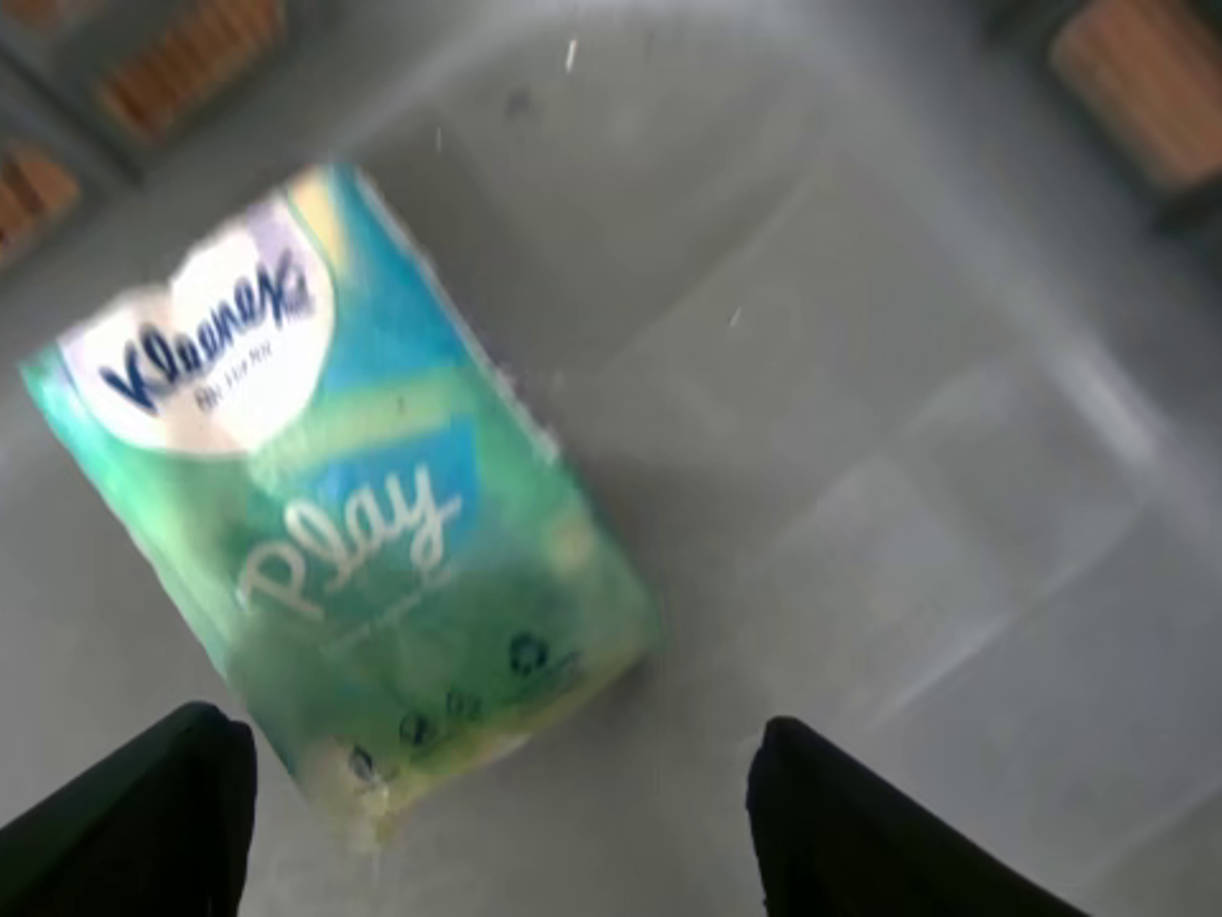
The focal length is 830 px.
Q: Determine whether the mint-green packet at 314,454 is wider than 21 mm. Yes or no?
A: yes
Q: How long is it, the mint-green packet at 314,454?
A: 7.2 cm
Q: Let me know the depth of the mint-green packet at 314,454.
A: 9.9 cm
